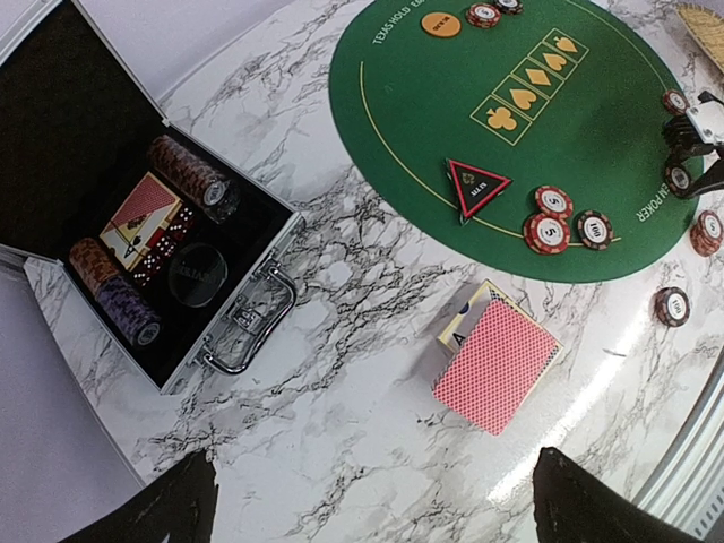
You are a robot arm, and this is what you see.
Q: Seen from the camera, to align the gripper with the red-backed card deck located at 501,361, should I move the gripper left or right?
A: right
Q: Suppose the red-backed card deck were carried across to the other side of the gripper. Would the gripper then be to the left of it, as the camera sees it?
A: no
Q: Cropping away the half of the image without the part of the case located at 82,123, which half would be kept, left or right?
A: left
